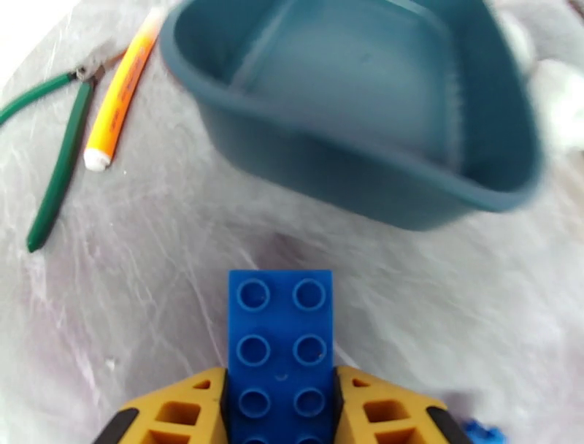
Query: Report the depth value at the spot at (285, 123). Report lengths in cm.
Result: I'd say 7.5 centimetres.
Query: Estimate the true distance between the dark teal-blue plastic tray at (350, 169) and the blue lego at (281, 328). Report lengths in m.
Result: I get 0.050 metres.
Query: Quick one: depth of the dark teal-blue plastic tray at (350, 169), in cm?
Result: Roughly 8.8 centimetres.
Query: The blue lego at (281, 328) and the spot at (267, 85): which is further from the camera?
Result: Looks like the spot at (267, 85).
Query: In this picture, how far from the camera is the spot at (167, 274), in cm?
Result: Its depth is about 12.5 centimetres.
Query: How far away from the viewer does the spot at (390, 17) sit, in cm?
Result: The camera is 19.3 centimetres from the spot at (390, 17).
